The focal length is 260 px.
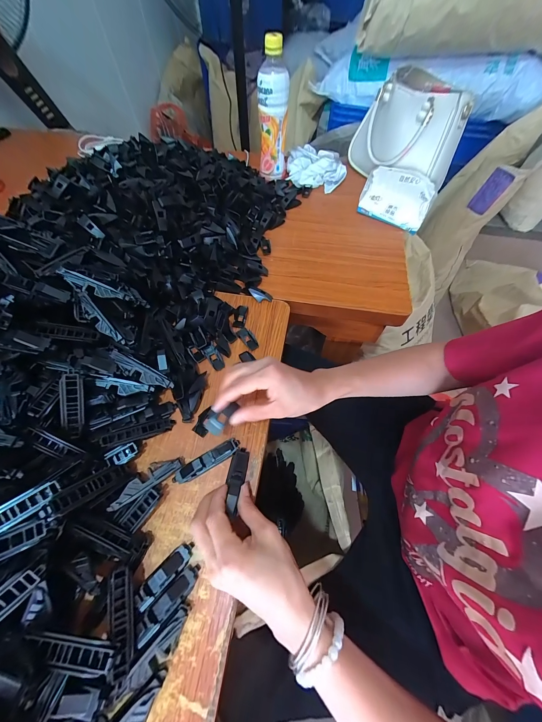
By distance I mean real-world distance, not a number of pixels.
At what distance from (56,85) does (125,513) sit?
1.591m

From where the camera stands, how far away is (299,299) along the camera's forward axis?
44.2 cm

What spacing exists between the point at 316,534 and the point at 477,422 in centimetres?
46.3

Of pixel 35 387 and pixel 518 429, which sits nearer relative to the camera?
pixel 518 429

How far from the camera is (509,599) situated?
186mm

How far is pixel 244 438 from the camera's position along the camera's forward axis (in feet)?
1.078

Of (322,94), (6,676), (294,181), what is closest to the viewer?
(6,676)

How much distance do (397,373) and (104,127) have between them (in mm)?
1651

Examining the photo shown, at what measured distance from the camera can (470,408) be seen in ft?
0.845

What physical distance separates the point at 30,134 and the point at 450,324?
63.35 inches

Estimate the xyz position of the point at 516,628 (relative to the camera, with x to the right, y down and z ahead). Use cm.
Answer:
(16.5, 18.0, 17.4)

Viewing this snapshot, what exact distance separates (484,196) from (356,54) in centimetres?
55.1

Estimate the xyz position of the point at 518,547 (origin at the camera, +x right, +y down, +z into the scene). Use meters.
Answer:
(0.186, 0.140, 0.194)

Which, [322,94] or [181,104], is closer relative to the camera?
[322,94]

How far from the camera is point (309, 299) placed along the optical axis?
441 millimetres

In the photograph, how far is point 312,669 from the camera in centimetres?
20.5

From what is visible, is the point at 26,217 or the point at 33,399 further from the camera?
the point at 26,217

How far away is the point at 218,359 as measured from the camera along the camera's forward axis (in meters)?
0.377

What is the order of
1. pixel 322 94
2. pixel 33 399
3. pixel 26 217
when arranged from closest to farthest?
1. pixel 33 399
2. pixel 26 217
3. pixel 322 94

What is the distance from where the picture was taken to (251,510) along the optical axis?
259 millimetres

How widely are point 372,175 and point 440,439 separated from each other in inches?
20.55

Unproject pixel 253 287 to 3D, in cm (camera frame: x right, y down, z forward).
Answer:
(-2.9, -12.4, 43.3)

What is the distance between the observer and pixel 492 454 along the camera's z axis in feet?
0.708
